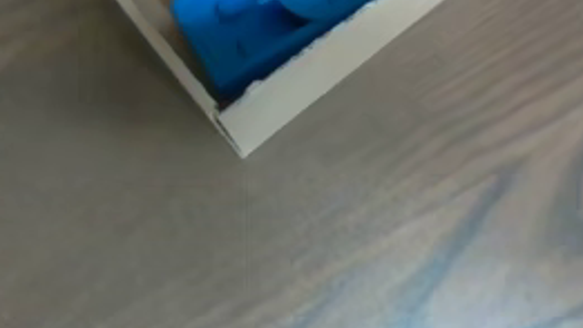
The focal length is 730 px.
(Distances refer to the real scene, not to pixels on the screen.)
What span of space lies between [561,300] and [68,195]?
9.52 inches

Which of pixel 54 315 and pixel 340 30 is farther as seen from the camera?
pixel 54 315

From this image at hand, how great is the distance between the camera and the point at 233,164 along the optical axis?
0.357 meters

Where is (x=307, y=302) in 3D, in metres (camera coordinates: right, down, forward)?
(0.007, 0.065, 0.344)

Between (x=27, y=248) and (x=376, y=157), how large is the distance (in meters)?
0.176

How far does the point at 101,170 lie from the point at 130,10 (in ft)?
0.386

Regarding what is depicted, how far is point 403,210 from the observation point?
13.72 inches

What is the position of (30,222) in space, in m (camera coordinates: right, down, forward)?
(-0.128, 0.028, 0.358)

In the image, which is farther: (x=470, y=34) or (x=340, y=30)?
(x=470, y=34)

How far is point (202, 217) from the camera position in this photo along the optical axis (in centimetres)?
35.3

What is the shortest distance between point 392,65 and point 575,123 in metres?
0.093

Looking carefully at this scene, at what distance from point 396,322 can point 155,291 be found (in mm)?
115

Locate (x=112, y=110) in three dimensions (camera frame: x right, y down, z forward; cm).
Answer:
(-8.9, -2.7, 36.4)

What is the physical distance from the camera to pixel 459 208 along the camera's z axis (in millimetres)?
347

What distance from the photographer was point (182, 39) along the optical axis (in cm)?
36.4

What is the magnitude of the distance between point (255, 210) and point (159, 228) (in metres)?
0.047

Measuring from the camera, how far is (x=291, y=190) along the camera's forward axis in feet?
1.157

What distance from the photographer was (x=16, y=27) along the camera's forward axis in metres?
0.374

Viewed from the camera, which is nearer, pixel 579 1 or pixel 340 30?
pixel 340 30

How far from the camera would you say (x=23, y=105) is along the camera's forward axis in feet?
1.204

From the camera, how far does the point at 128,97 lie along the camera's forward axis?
36.5 cm
